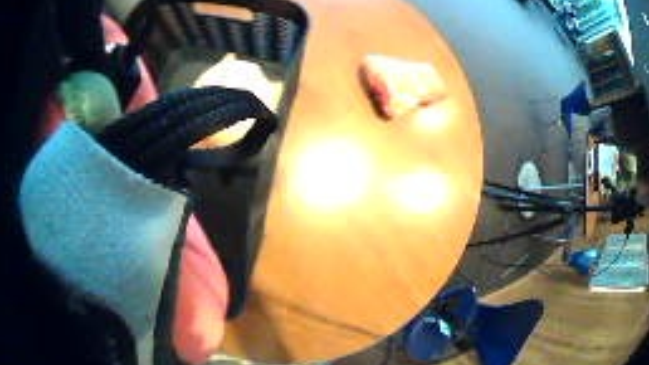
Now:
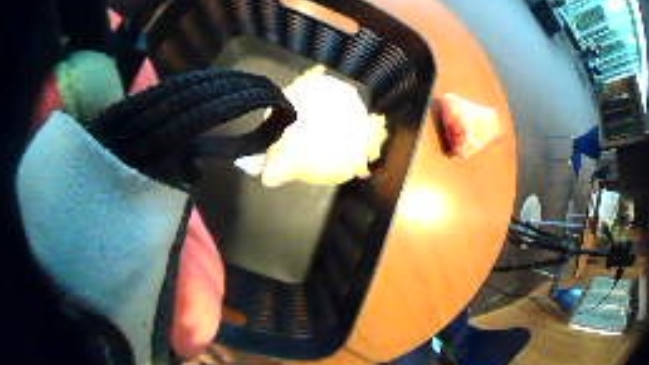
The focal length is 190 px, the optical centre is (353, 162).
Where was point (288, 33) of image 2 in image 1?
[210, 37]
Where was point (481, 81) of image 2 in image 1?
[420, 42]
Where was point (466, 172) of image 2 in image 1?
[412, 134]
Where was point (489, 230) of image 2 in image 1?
[455, 195]
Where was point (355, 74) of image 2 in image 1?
[270, 56]
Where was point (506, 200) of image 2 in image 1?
[470, 161]
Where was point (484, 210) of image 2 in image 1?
[442, 172]
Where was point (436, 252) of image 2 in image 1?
[390, 223]
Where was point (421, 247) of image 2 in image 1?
[370, 218]
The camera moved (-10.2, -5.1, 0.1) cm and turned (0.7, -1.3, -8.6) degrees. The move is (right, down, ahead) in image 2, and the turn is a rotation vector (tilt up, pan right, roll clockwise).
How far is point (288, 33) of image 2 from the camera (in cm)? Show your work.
In image 1: (210, 37)
Lens distortion: too large to triangulate
Estimated depth ≈ 23.7 cm
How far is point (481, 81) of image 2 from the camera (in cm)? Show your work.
In image 1: (420, 42)
Lens distortion: too large to triangulate
Estimated depth ≈ 37.0 cm
